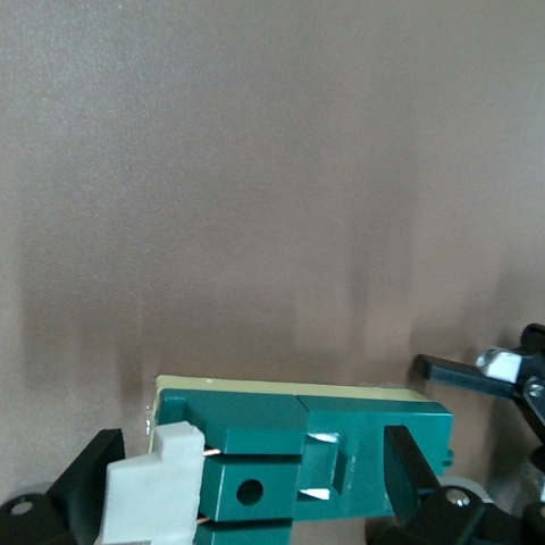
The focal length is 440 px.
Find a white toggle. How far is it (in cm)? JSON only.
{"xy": [150, 500], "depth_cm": 12.4}
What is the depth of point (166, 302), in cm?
17.2
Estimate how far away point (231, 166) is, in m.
0.175
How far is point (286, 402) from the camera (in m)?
0.163
